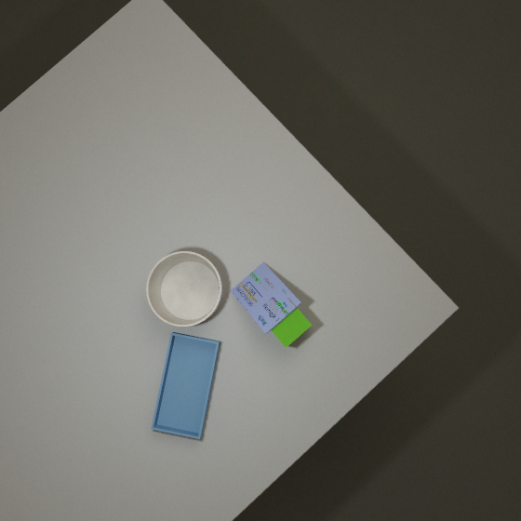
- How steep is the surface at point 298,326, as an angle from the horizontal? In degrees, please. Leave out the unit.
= 0
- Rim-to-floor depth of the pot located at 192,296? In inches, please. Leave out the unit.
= 2.9
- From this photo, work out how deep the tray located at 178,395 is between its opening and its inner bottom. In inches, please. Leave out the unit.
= 1.1
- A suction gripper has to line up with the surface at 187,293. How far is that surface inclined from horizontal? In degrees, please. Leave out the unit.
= 0
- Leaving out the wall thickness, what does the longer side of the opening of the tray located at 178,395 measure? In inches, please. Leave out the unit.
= 8.1
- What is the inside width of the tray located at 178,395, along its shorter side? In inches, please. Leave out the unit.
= 4.0
